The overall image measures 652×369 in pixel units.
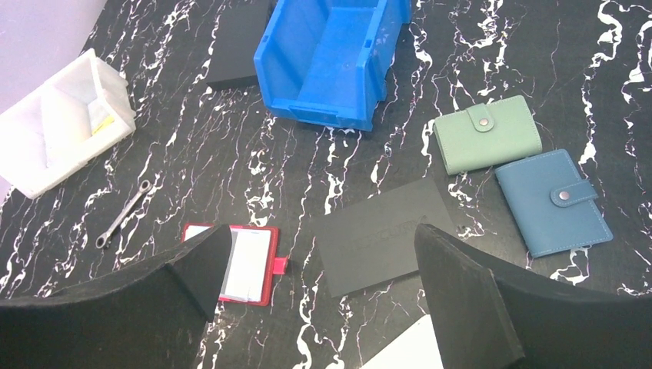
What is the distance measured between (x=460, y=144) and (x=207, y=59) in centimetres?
48.2

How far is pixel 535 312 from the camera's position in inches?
2.51

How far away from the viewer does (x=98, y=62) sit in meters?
0.604

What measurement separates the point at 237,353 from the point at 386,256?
0.232 metres

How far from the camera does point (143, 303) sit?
0.258 ft

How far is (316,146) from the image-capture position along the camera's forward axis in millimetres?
487

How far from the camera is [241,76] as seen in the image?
548 mm

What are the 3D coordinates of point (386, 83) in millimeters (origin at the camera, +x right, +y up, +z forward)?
(87, 152, 483)

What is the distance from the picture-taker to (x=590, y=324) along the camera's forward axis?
5.1cm

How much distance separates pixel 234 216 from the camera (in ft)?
1.617

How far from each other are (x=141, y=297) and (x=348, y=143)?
41.1cm

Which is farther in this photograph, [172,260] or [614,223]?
[614,223]

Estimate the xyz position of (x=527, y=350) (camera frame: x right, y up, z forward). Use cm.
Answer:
(4.1, -3.3, 6.7)

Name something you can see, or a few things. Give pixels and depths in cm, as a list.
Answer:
- green wallet [486,132]: 39.3 cm
- blue wallet [552,201]: 34.6 cm

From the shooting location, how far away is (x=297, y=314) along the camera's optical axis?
0.418 m

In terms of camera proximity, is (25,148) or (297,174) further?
(25,148)

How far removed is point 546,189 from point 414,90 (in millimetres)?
211

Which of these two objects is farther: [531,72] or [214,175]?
[214,175]
